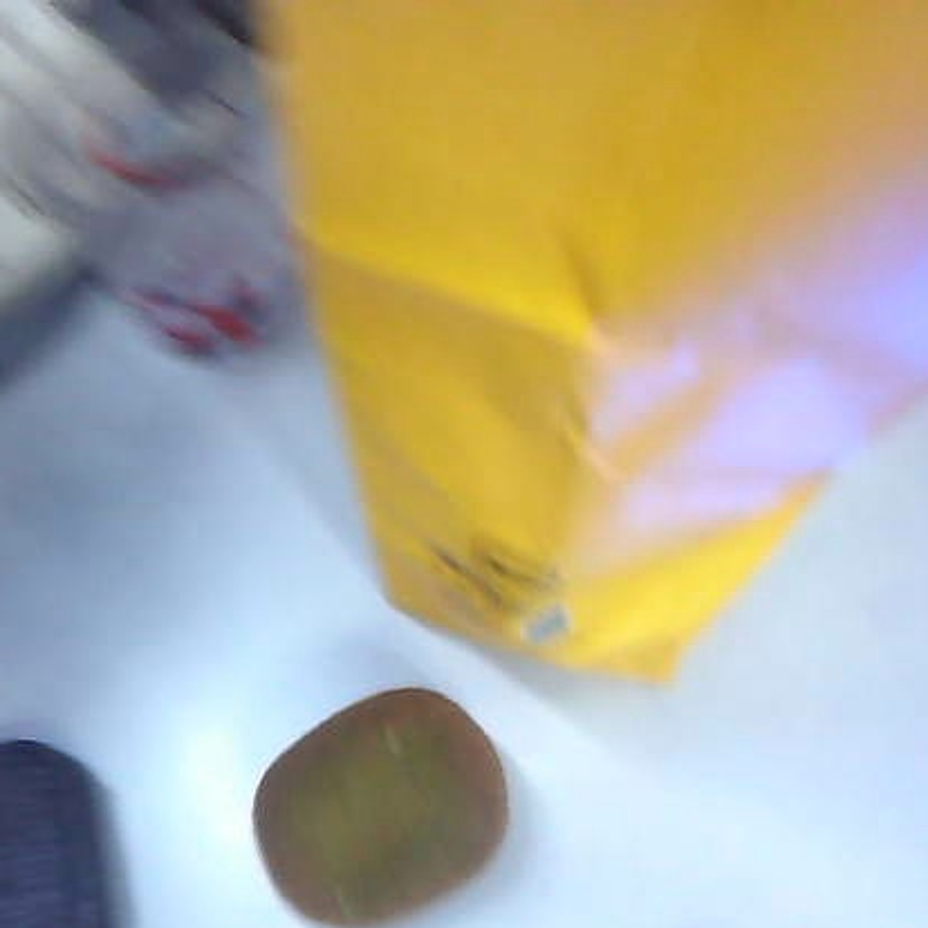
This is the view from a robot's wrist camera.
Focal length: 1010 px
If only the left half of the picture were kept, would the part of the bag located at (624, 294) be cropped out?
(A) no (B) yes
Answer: (B)
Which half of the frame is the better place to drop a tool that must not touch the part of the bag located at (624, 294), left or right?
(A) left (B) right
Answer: (A)
